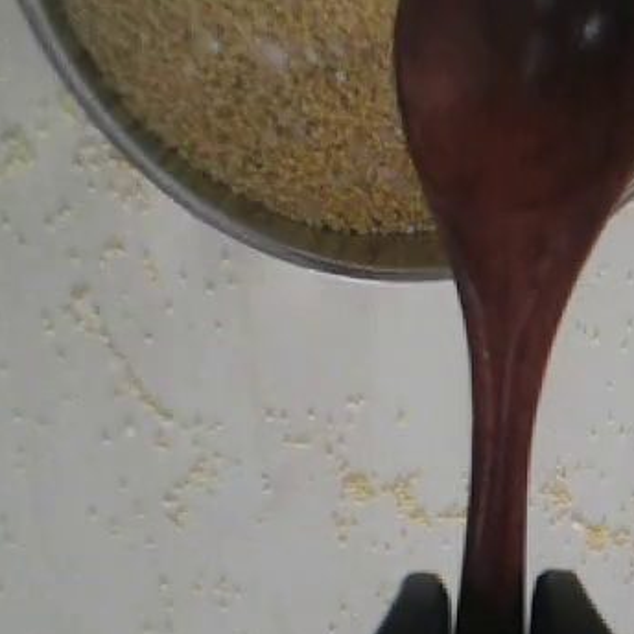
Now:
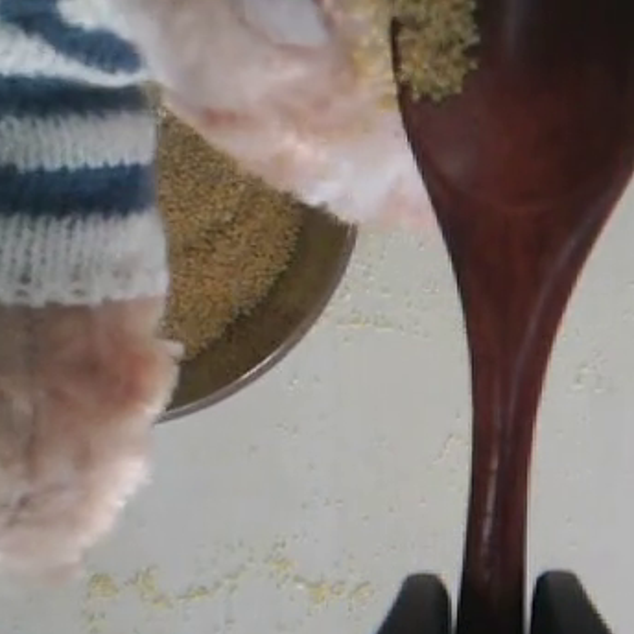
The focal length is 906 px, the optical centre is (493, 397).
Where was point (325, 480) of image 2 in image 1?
[623, 401]
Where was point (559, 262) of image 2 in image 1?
moved
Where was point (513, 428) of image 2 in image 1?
moved
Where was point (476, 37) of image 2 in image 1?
moved
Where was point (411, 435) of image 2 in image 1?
out of view
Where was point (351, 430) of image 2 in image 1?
out of view
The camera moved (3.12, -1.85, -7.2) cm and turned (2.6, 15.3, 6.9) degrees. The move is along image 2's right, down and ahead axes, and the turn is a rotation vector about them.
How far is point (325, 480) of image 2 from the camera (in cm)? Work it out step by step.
Match in image 1: (623, 401)
Lens distortion: small
With the camera's turn undone = (623, 401) rotated by (-2.6, -15.3, -6.9) degrees = (382, 441)
Parallax in x = 382 - 325 = 57 px
Pixels from centre = 382 - 493 = -111 px
Depth = (focal length * move right - pixels from centre * move ahead) / parallax = (906 * 3.12 - (-111) * (-7.2)) / 57 = (2826.72 - 799.2) / 57 = 2027.52 / 57 = 35.6 cm
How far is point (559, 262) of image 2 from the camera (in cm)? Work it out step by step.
Match in image 1: it moved, so can't triangulate
Depth by eye ~ 10.9 cm
